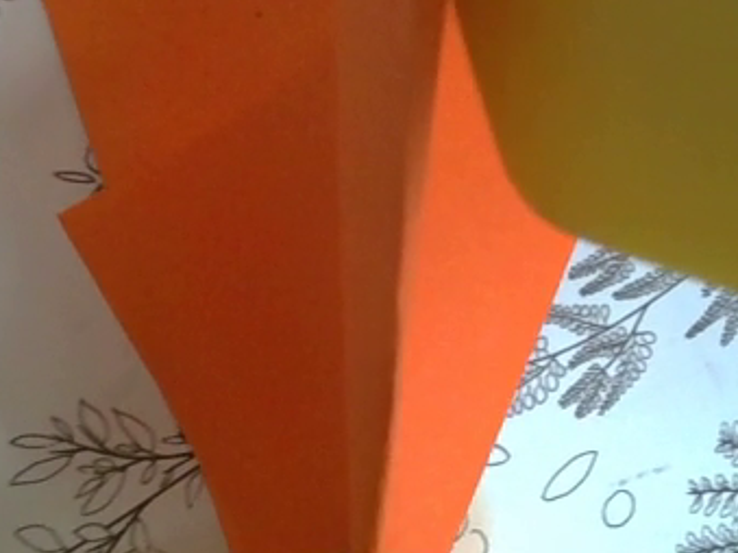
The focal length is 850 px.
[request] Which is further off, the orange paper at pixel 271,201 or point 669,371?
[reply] point 669,371
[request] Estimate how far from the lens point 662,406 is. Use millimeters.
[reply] roughly 135 millimeters
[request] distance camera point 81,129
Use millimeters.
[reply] roughly 94 millimeters
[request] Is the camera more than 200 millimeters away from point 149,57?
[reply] no
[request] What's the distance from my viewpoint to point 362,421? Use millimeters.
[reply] roughly 106 millimeters
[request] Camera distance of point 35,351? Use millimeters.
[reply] roughly 92 millimeters
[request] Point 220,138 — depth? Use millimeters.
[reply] roughly 101 millimeters
